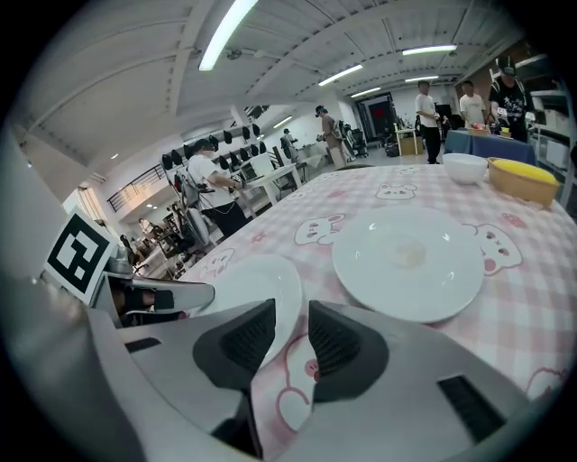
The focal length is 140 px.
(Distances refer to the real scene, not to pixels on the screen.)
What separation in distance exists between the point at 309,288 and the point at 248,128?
11.153 feet

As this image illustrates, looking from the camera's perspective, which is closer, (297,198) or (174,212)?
(297,198)

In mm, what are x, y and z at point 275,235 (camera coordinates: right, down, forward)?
(-30, 4, 257)

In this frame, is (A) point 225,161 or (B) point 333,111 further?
(B) point 333,111

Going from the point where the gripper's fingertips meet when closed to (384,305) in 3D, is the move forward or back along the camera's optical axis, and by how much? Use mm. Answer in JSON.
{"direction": "back", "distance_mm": 20}

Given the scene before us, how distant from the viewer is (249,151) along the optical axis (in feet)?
8.555

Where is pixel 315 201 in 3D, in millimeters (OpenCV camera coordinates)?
(57, -76, 321)

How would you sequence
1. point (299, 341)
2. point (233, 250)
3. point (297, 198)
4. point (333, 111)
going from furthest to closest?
point (333, 111), point (297, 198), point (233, 250), point (299, 341)

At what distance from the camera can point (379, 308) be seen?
0.086 metres

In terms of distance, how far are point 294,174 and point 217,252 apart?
1738 mm

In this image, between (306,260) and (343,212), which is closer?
(306,260)

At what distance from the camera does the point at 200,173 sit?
118.0cm

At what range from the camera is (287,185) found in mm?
2752

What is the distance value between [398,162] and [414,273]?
4270 mm

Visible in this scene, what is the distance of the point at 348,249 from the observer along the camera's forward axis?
14.8 centimetres

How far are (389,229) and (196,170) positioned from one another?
5.370 ft

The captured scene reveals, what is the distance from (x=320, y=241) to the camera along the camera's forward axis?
19.2 cm

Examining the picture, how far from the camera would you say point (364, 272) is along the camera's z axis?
0.388 feet

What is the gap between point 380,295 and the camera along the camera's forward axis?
94 millimetres

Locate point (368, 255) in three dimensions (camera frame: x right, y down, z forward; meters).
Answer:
(0.082, 0.024, 0.133)

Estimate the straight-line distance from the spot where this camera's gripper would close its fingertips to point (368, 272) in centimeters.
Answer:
8.3

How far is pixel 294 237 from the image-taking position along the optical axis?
0.225 metres

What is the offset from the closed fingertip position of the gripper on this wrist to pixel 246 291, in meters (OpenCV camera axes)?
(-0.048, 0.019, 0.049)

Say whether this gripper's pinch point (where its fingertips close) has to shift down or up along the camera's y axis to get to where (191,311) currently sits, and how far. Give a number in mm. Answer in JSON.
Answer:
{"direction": "down", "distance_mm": 53}

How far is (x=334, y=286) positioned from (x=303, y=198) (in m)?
0.280

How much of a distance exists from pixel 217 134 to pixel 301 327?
3.082m

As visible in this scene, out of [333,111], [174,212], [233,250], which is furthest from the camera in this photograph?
[333,111]
